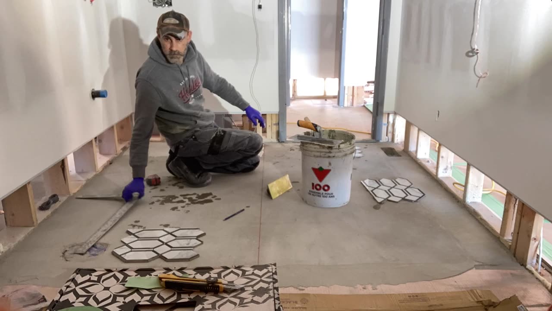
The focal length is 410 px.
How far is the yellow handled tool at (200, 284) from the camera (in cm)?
123.3
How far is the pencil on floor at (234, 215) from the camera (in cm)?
234.3
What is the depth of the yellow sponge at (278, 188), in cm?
260.5
